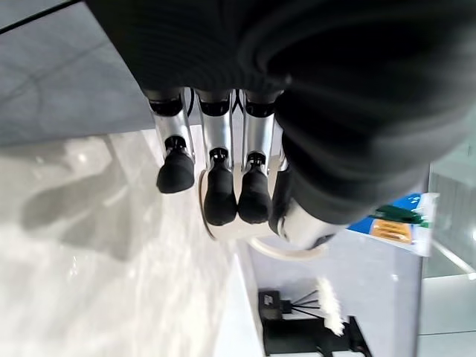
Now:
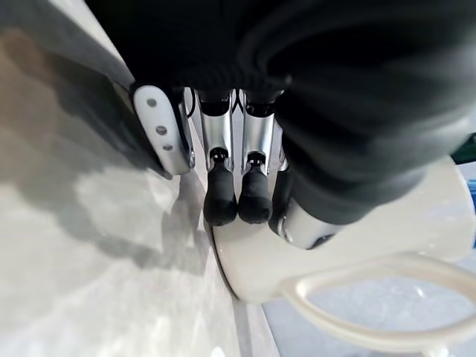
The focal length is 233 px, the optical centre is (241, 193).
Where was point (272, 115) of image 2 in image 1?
on the gripper
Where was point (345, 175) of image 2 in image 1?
on the gripper
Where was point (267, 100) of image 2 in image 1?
on the gripper
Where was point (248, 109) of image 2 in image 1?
on the gripper
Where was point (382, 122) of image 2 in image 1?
on the gripper
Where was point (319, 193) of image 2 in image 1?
on the gripper
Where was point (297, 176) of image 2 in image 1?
on the gripper
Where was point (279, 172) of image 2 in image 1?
on the gripper
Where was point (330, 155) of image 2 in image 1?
on the gripper
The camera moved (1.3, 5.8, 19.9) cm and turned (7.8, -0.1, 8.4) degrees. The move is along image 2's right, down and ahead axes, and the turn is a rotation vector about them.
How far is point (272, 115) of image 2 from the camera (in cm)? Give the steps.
Same point in image 1: it moves with the camera, so can't triangulate
Depth: about 12.0 cm
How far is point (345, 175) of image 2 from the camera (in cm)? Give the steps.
Same point in image 1: it moves with the camera, so can't triangulate
Depth: about 6.5 cm
